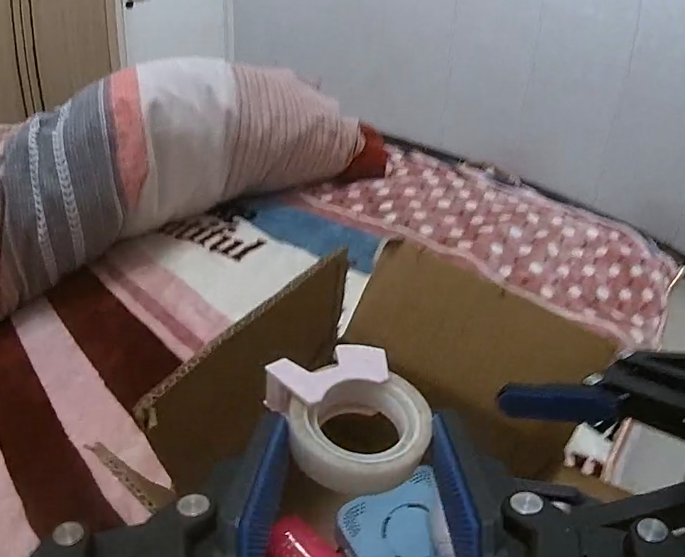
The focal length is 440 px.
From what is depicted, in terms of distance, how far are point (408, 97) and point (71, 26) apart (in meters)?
1.652

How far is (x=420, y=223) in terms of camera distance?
581 millimetres

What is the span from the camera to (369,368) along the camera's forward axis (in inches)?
5.18

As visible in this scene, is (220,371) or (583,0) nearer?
(220,371)

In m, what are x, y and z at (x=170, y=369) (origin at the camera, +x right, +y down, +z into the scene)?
(-0.161, 0.082, 0.376)

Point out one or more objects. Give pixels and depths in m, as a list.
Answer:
- striped bed (28, 369): 0.376 m
- pale pink plastic dispenser clip (362, 364): 0.133 m
- open brown cardboard box (475, 326): 0.229 m

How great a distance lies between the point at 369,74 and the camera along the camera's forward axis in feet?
6.873

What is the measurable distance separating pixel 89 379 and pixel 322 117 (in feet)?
1.575

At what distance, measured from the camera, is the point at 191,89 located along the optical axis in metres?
0.496

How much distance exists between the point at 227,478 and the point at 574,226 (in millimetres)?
626

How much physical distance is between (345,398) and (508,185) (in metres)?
0.682

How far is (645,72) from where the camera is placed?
1.206m

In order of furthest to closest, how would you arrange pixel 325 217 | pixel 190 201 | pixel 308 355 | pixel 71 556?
pixel 325 217 → pixel 190 201 → pixel 308 355 → pixel 71 556

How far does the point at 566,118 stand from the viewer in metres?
1.532

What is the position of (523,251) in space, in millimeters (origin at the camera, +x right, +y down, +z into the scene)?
(234, -37, 529)

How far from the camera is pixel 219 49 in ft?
8.490

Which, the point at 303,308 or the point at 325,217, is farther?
the point at 325,217

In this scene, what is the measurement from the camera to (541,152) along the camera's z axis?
66.38 inches
